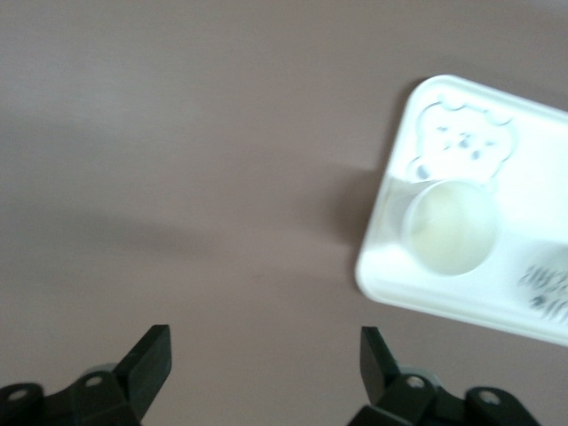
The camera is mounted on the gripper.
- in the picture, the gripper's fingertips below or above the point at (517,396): above
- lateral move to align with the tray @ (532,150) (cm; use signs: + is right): +25.1
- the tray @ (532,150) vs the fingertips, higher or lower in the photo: higher
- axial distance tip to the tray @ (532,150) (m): 0.180
